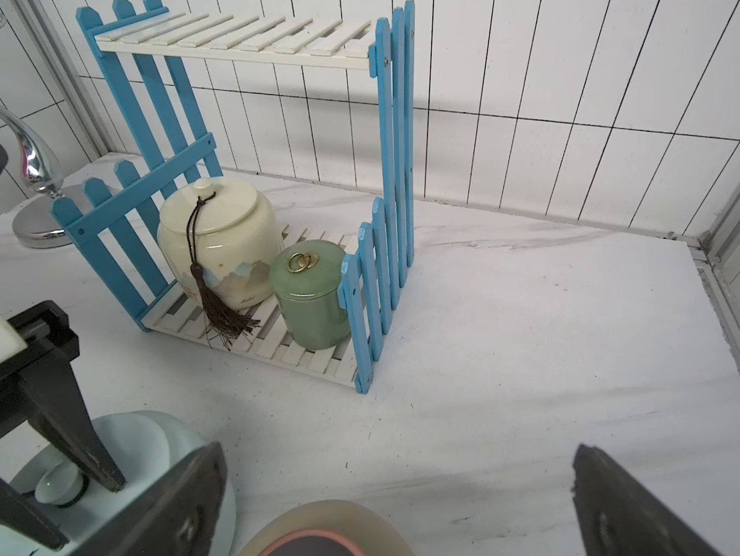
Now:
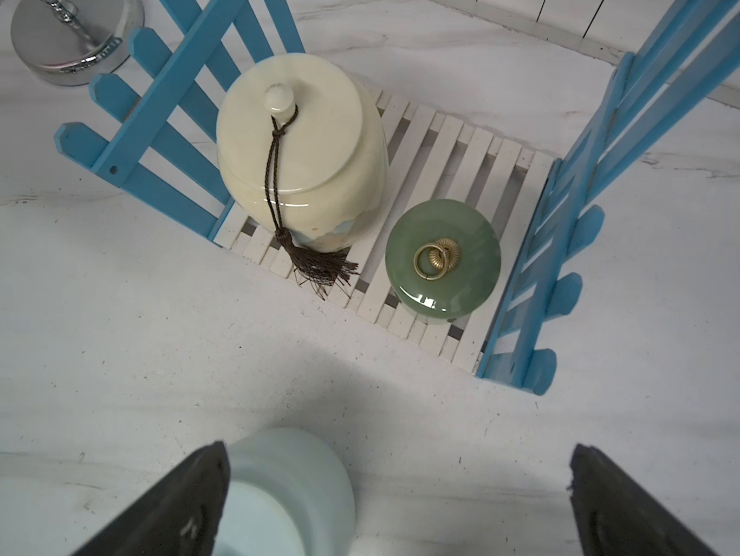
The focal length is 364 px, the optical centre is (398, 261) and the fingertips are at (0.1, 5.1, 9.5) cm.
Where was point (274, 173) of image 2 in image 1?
[194, 222]
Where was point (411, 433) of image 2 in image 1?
[301, 449]
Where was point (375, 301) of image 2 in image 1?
[272, 343]
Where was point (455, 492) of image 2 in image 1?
[341, 495]
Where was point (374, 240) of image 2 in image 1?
[273, 307]
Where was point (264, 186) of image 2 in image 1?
[185, 229]
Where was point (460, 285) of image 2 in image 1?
[318, 274]
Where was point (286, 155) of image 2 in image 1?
[204, 214]
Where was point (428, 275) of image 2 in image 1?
[296, 270]
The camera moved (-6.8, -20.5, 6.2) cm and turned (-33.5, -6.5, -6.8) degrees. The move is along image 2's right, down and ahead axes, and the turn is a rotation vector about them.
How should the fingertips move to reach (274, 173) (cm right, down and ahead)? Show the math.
Same point in image 1: (194, 222)
Lens distortion: small
Corrected for the turn = (194, 222) rotated by (33.5, 6.5, 6.8) degrees = (216, -59)
Shift in y = -59 - 173 = -232 px
Pixels from centre = -59 - 261 = -320 px
Depth = (focal length × move down - pixels from centre × move ahead) / shift = (364 × (-20.5) - (-320) × 6.2) / (-232) = (-7462 - (-1984)) / (-232) = -5478 / (-232) = 23.6 cm
Right of the camera ≈ -8.1 cm
Down from the camera ≈ -5.3 cm
Offset = (right, down, depth) - fingertips = (-8.1, -5.3, 23.6) - (0.1, 5.1, 9.5) = (-8.2, -10.4, 14.1) cm
Between the fingers? no
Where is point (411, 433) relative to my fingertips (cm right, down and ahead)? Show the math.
Same point in image 1: (301, 449)
Lens distortion: small
Corrected for the turn = (301, 449) rotated by (33.5, 6.5, 6.8) degrees = (345, 212)
Shift in y = 212 - 433 = -221 px
Pixels from centre = 212 - 261 = -49 px
Depth = (focal length × move down - pixels from centre × move ahead) / shift = (364 × (-20.5) - (-49) × 6.2) / (-221) = (-7462 - (-303.8)) / (-221) = -7158.2 / (-221) = 32.4 cm
Right of the camera ≈ 1.2 cm
Down from the camera ≈ 14.3 cm
Offset = (right, down, depth) - fingertips = (1.2, 14.3, 32.4) - (0.1, 5.1, 9.5) = (1.1, 9.2, 22.9) cm
Between the fingers? no
